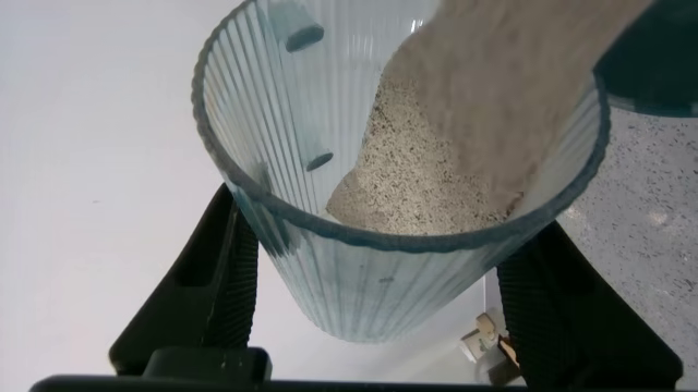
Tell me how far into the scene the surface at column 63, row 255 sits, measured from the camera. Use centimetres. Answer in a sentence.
The range from the camera to the surface at column 63, row 255 is 36 cm.

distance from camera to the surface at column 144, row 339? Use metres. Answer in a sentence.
The depth of the surface at column 144, row 339 is 0.07 m.

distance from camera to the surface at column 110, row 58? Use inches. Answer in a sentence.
The surface at column 110, row 58 is at a depth of 11 in.

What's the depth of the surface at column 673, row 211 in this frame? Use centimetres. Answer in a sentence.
The z-distance from the camera to the surface at column 673, row 211 is 24 cm.

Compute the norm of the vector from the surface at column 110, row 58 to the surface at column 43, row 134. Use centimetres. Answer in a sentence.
From the surface at column 110, row 58 to the surface at column 43, row 134 it is 9 cm.

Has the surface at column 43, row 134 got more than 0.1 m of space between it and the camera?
yes

